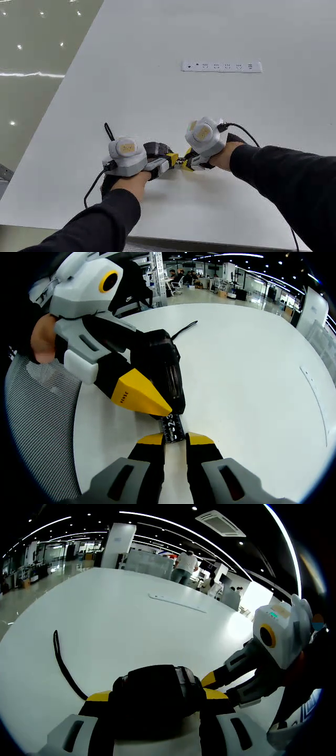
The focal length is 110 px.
### How much distance separates the camera from the blade at (172,428)?
Roughly 11.4 centimetres from the viewpoint.

### Depth to the tape measure at (163,370), please.
Depth: 9.4 centimetres.

### What's the distance to point (229,367) from the camera position?
Looks like 17.9 centimetres.

